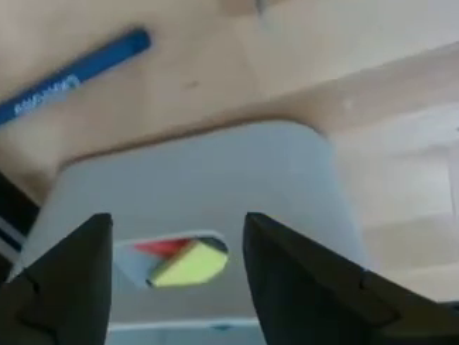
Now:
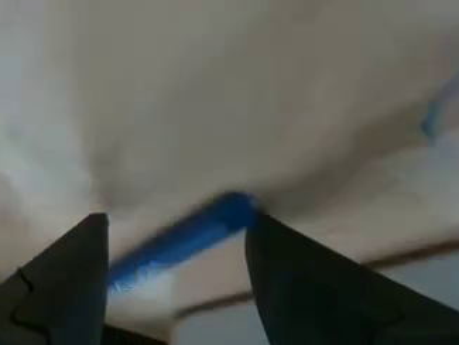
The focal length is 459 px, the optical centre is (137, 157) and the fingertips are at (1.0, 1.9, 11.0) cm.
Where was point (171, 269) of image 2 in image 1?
[75, 89]
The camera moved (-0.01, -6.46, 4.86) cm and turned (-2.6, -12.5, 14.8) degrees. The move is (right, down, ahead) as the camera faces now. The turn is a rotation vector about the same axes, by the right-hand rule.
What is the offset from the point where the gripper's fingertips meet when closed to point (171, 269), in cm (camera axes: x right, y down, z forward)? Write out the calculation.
Same point in image 1: (75, 89)
Lens distortion: small
With the camera's turn undone = (75, 89) rotated by (2.6, 12.5, -14.8) degrees = (156, 74)
Disparity in y = 74 - 269 = -195 px
Pixels from centre = 74 - 157 = -83 px
Depth = (focal length * move down - pixels from centre * move ahead) / disparity = (459 * (-6.46) - (-83) * 4.86) / (-195) = (-2965.14 - (-403.38)) / (-195) = -2561.76 / (-195) = 13.1 cm
Right of the camera = (x - centre x) * depth / focal length = (171 - 137) * 13.1 / 459 = 1.0 cm
Down from the camera = (y - centre y) * depth / focal length = (269 - 157) * 13.1 / 459 = 3.2 cm
From the fingertips = (right, down, depth) - fingertips = (1.0, 3.2, 13.1) - (1.0, 1.9, 11.0) = (0.0, 1.3, 2.1) cm
Between the fingers? no
